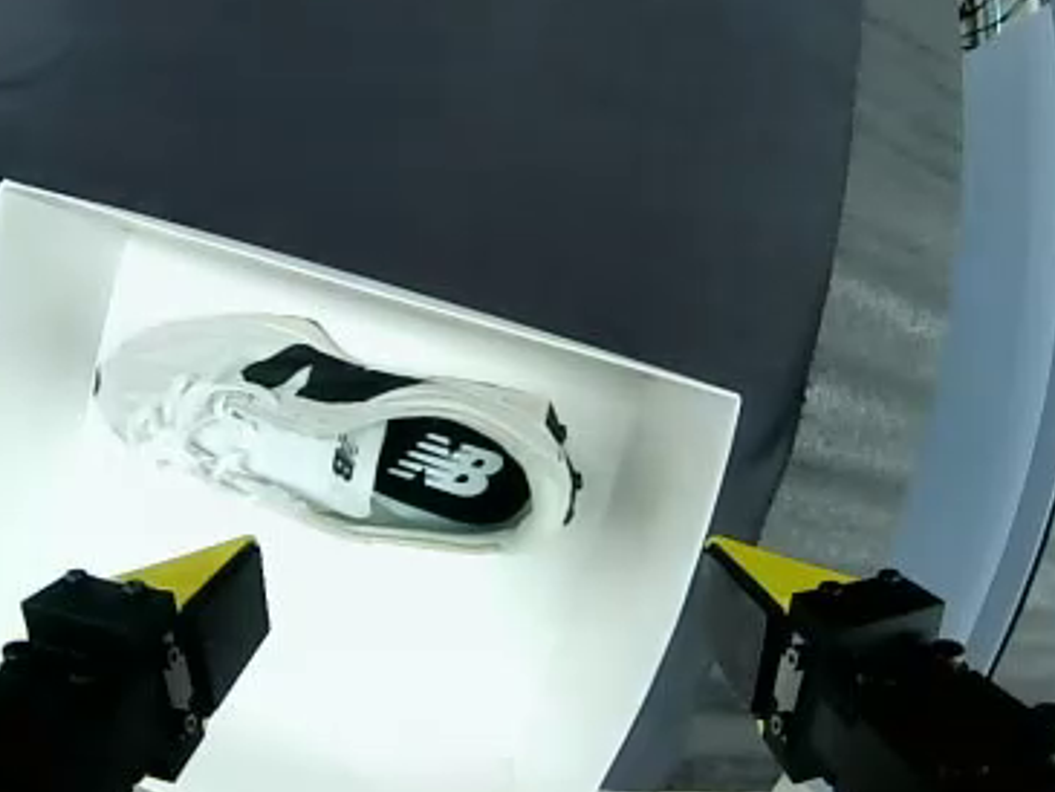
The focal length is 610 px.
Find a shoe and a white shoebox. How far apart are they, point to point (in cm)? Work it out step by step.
Shoe: pixel (250, 403), depth ~ 29.0 cm
White shoebox: pixel (423, 724), depth ~ 36.2 cm
Difference across the image ~ 25.5 cm
Depth difference = 36.2 - 29.0 = 7.2 cm
Distance = sqrt(difference across the image**2 + depth difference**2) = sqrt(25.5**2 + 7.2**2) = 26.5 cm
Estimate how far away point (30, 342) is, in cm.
29.5
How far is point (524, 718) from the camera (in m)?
0.364
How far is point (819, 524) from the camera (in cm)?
37.8
